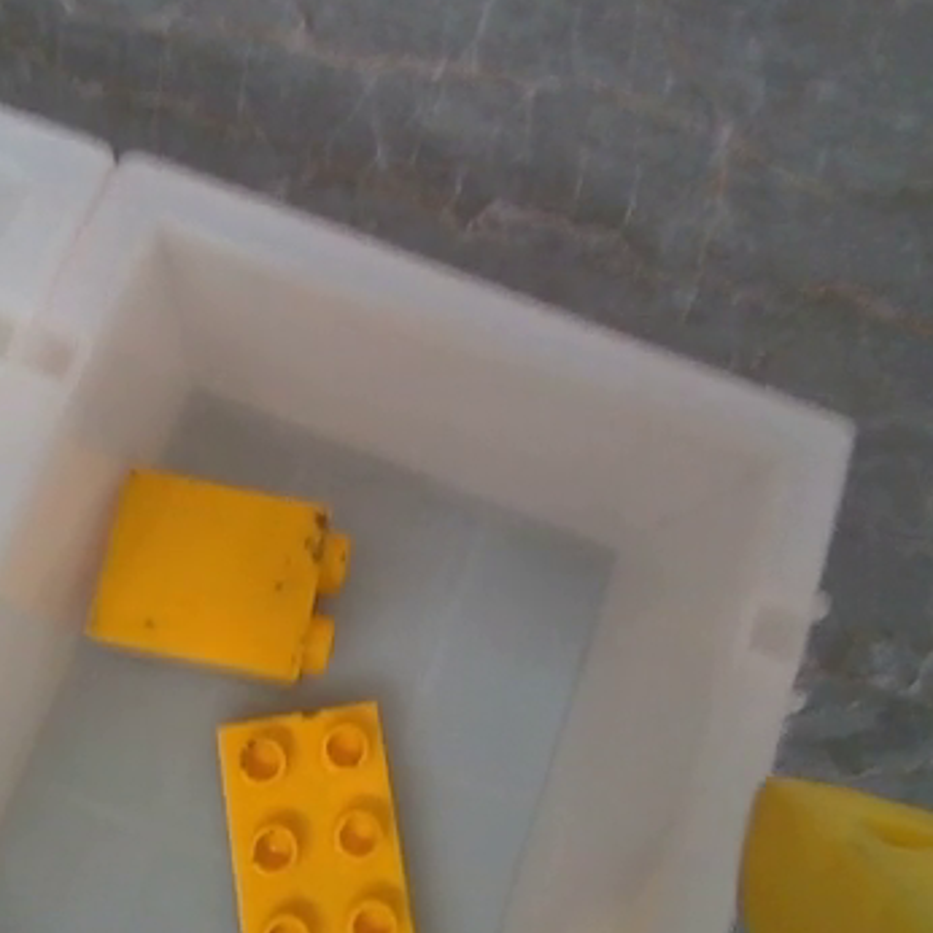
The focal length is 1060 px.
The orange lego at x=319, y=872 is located 11.5 centimeters from the end effector's fingertips.
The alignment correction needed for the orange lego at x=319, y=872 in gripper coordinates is 0.5 centimeters to the left and 8.9 centimeters down.
